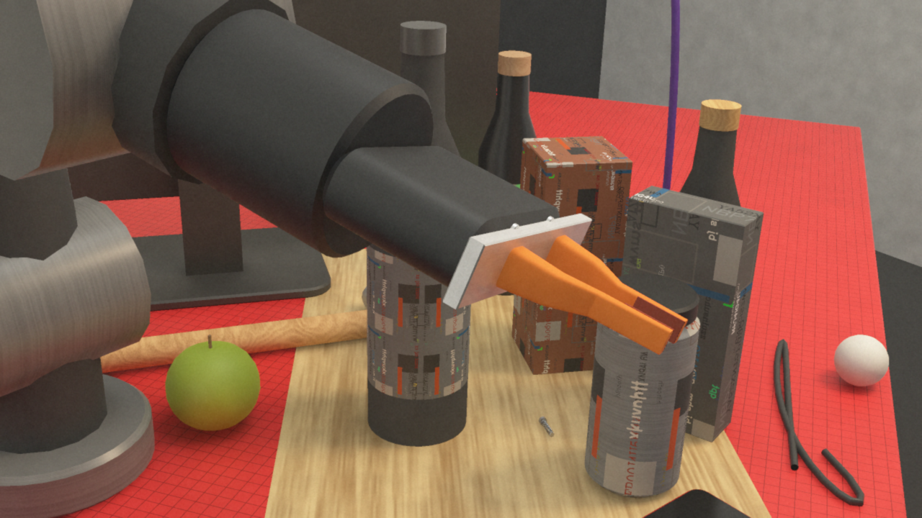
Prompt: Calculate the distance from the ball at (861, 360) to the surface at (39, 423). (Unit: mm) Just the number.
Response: 624

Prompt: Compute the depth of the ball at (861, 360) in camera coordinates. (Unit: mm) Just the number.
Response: 824

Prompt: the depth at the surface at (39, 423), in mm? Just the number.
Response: 656

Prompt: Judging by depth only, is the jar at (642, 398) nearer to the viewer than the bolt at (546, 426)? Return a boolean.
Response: true

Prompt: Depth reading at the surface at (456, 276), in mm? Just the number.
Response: 320

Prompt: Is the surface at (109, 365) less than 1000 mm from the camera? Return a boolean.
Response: true

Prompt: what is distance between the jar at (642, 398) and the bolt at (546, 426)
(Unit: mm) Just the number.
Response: 127

